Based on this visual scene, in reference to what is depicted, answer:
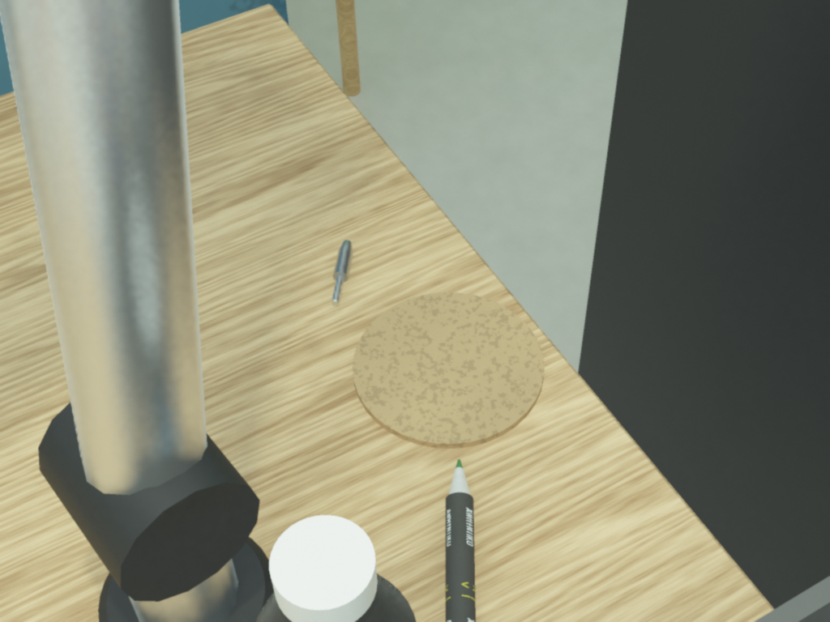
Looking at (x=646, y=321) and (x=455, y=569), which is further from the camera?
(x=646, y=321)

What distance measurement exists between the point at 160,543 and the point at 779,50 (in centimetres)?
63.0

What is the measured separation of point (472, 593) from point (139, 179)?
270mm

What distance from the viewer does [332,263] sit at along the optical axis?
0.646 m

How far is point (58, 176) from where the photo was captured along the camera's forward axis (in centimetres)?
30.3

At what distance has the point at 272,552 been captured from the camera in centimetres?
34.8

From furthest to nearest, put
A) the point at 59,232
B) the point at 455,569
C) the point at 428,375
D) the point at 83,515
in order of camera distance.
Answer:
the point at 428,375, the point at 455,569, the point at 83,515, the point at 59,232

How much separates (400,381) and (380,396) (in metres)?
0.013

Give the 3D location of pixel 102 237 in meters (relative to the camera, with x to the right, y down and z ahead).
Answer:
(-0.081, -0.019, 0.316)

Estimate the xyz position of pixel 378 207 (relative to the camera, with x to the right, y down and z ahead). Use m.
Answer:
(-0.020, -0.057, 0.673)

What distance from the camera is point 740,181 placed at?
0.963m

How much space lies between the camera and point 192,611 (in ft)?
1.497

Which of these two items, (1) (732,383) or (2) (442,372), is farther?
(1) (732,383)

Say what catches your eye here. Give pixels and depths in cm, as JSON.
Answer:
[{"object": "coaster", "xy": [448, 370], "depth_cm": 59.4}]

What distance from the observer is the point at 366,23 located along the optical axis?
203.3 centimetres

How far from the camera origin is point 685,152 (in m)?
1.015

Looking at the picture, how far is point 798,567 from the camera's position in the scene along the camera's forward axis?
1119 mm

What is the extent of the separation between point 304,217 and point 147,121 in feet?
1.223
